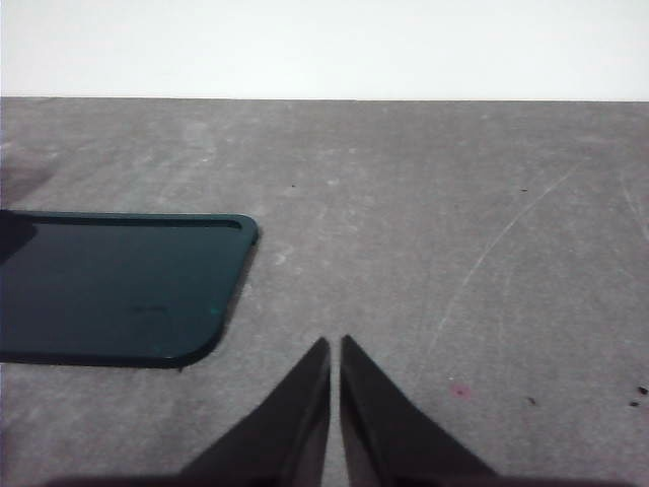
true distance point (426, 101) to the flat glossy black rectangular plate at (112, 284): 51.2 centimetres
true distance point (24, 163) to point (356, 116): 40.2 centimetres
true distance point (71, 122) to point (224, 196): 32.8 centimetres
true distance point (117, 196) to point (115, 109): 28.5 centimetres
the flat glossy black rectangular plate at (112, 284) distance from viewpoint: 32.7 centimetres
